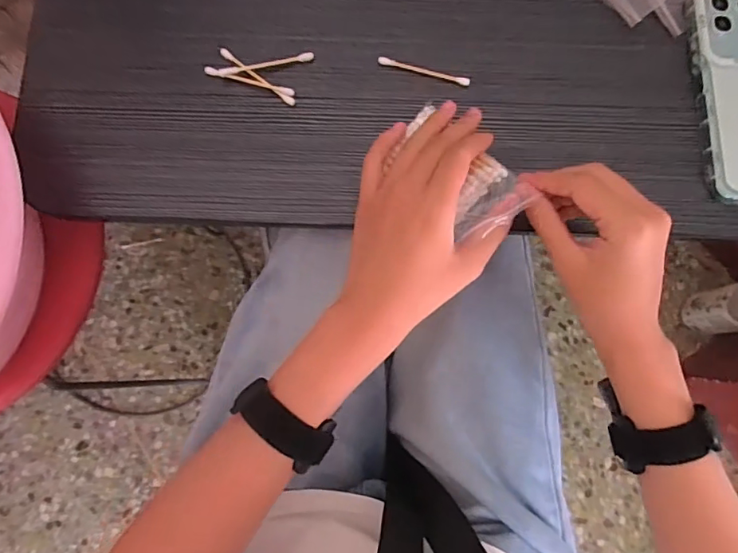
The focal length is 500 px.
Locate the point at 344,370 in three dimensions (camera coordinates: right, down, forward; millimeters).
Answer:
(-14, 56, 296)

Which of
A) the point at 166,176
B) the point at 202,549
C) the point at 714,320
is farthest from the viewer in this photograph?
the point at 714,320

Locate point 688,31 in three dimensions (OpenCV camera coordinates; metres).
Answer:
(0.239, -0.183, 0.375)

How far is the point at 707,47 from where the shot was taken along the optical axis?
0.368 m

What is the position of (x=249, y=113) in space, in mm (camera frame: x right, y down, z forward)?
(-89, -122, 378)

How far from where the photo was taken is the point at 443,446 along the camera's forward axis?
1.246 feet

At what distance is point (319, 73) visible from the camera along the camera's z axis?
0.379 meters

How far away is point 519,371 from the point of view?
38.9 cm

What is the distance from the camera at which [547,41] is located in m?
0.392

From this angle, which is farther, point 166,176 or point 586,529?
point 586,529

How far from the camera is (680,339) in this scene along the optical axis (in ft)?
2.833

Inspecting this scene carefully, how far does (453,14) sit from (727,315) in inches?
24.23

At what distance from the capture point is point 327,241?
1.241ft

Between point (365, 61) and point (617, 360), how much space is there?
0.275 metres

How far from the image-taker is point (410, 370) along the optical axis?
0.408m

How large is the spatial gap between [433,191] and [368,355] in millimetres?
103

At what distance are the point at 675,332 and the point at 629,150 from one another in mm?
605

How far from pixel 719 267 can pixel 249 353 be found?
2.708 feet

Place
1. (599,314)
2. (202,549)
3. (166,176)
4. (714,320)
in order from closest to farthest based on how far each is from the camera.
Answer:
(202,549) → (599,314) → (166,176) → (714,320)

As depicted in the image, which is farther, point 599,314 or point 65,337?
point 65,337

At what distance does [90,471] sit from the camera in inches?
31.99

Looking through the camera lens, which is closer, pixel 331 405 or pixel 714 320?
pixel 331 405

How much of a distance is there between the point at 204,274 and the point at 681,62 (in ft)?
2.389
